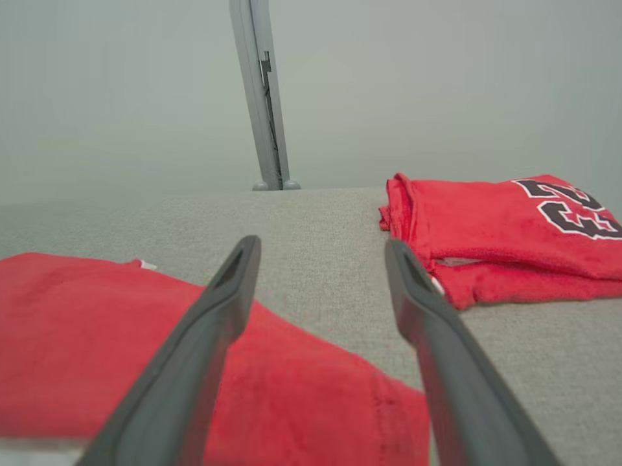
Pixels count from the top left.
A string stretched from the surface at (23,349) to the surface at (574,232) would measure 14.4 inches.
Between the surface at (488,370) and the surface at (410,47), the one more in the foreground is the surface at (488,370).
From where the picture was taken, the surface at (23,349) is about 6.0 inches away.
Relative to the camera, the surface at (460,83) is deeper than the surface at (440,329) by 19.0 inches.
